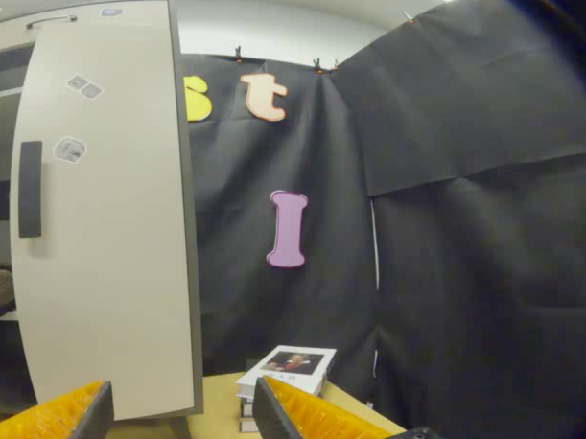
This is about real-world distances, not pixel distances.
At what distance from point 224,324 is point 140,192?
28.26 inches

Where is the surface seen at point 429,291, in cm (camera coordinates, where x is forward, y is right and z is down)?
(97.4, 49.9, 24.8)

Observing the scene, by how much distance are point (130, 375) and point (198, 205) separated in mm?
701

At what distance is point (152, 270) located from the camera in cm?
39.9

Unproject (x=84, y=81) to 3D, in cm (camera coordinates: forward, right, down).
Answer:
(35.3, -28.7, -26.4)

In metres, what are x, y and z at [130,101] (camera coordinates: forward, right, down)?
(0.407, -0.232, -0.226)

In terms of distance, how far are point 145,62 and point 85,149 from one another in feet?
0.751

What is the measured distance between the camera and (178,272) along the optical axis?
43.0 centimetres

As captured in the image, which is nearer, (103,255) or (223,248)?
(103,255)

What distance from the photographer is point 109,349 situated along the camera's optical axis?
1.089 feet

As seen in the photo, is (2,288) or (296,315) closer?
(2,288)

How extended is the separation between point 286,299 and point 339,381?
1.614ft

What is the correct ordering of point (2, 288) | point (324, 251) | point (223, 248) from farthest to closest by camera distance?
point (324, 251) > point (223, 248) > point (2, 288)

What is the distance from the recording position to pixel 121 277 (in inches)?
14.34

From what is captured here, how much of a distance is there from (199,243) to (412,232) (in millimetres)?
743

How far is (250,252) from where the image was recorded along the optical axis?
1.021 m

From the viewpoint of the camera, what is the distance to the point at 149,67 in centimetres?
43.9

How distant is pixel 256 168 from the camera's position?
108.3 cm

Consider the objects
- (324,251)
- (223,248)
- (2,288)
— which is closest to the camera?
(2,288)

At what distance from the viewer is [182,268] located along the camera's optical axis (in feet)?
1.431

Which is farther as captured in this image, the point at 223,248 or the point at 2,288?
the point at 223,248

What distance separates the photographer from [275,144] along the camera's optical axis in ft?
3.690

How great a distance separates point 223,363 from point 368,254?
711 millimetres
